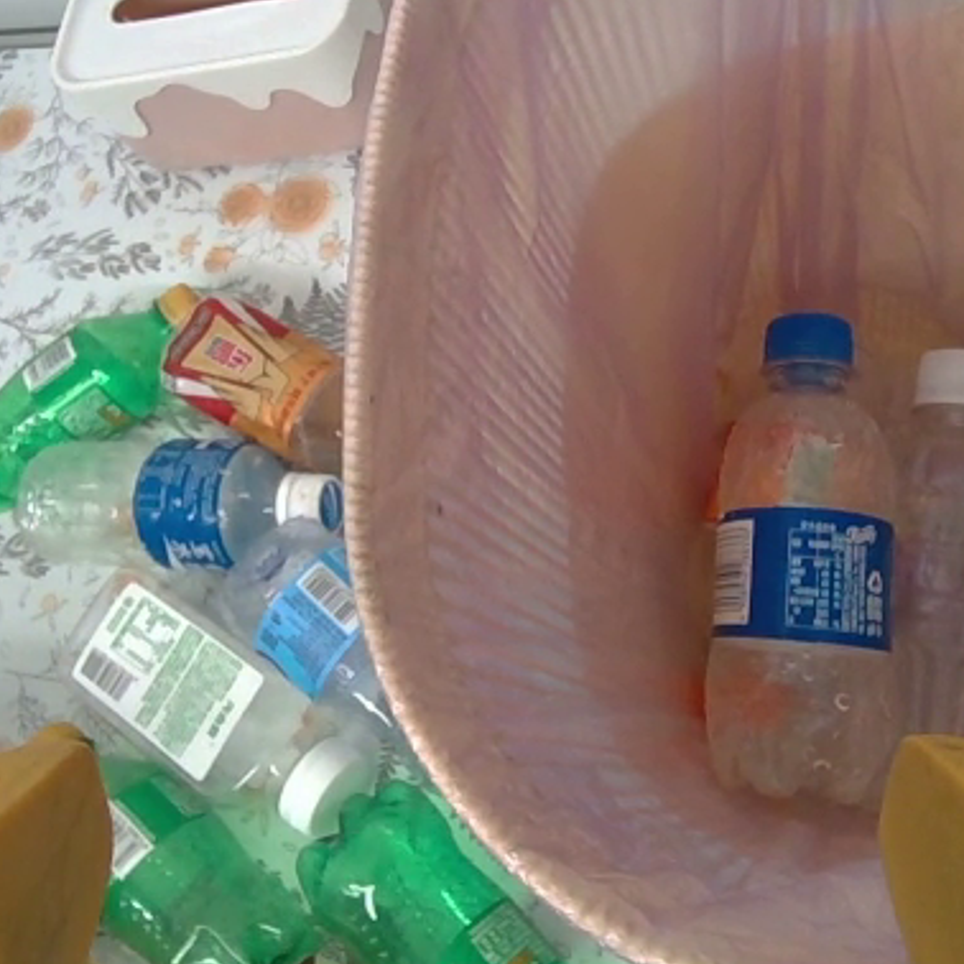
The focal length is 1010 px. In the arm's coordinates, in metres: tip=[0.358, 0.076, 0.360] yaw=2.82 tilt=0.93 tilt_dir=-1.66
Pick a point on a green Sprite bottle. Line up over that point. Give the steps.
Green Sprite bottle: at (195, 909)
Spot straight below the gripper: (651, 830)
Error right in the image ≈ -0.220 m
Error up in the image ≈ -0.016 m
Image right, in the arm's axes = (cos(yaw), sin(yaw)) = (cos(2.82), sin(2.82)) = (-0.949, 0.316)
Image up, in the arm's axes = (-sin(yaw), cos(yaw)) = (-0.316, -0.949)
Move = error right × image right + error up × image up = -0.220 × (-0.949, 0.316) + (-0.016) × (-0.316, -0.949) = (0.214, -0.054) m
New position = tip + move = (0.358, 0.076) + (0.214, -0.054) = (0.572, 0.022) m
Distance to move = √(0.214² + (-0.054)²) = 0.221 m
Lined up to begin with (within 0.02 m)? 0.221 ≥ 0.02, so no
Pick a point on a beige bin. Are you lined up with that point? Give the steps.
Beige bin: at (723, 70)
Spot straight below the gripper: (651, 830)
Error right in the image ≈ 0.028 m
Error up in the image ≈ 0.196 m
Image right, in the arm's axes = (cos(yaw), sin(yaw)) = (cos(2.82), sin(2.82)) = (-0.949, 0.316)
Image up, in the arm's axes = (-sin(yaw), cos(yaw)) = (-0.316, -0.949)
Move = error right × image right + error up × image up = 0.028 × (-0.949, 0.316) + 0.196 × (-0.316, -0.949) = (-0.089, -0.177) m
New position = tip + move = (0.358, 0.076) + (-0.089, -0.177) = (0.269, -0.101) m
Distance to move = √((-0.089)² + (-0.177)²) = 0.198 m
Lined up (within 0.02 m)? 0.198 ≥ 0.02, so no
